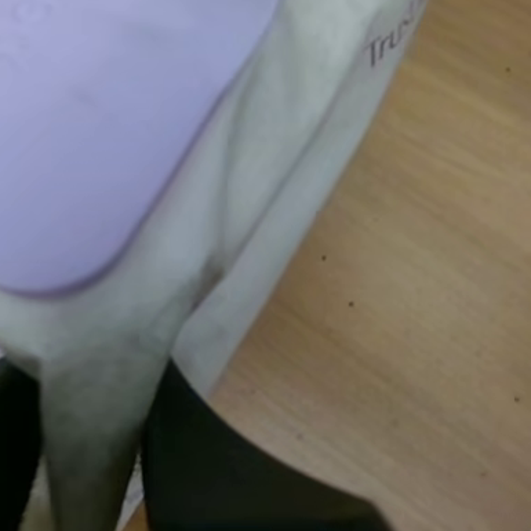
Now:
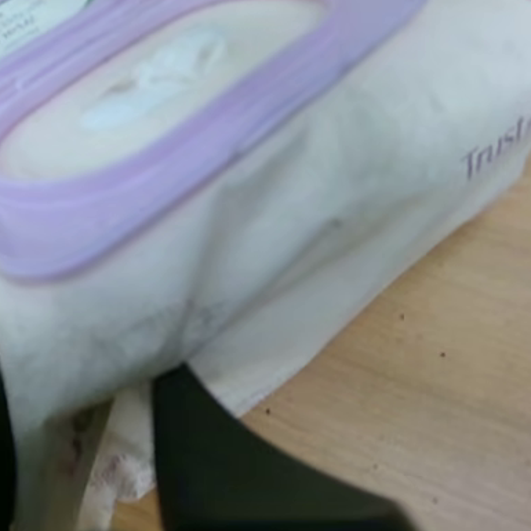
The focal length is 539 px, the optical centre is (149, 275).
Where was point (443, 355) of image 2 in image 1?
[351, 304]
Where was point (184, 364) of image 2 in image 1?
moved
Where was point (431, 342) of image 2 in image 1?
[342, 288]
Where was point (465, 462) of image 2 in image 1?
[337, 406]
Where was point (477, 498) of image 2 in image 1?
[338, 441]
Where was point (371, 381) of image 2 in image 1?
[274, 309]
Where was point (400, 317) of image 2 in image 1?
[321, 257]
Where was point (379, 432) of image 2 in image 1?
[267, 358]
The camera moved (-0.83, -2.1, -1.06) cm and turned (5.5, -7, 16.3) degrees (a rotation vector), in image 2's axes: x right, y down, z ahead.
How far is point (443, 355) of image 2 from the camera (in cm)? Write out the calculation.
Same point in image 1: (351, 304)
Lens distortion: small
With the camera's turn undone = (351, 304) rotated by (-5.5, 7, -16.3) degrees = (438, 287)
Shift in y = 287 - 355 = -68 px
Pixels from centre = 287 - 275 = 12 px
Depth = (focal length × move down - pixels from centre × move ahead) / shift = (539 × (-2.1) - 12 × (-1.06)) / (-68) = (-1131.9 - (-12.72)) / (-68) = -1119.18 / (-68) = 16.5 cm
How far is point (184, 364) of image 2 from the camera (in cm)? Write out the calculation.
Same point in image 1: it moved, so can't triangulate
Depth by eye ≈ 11.2 cm
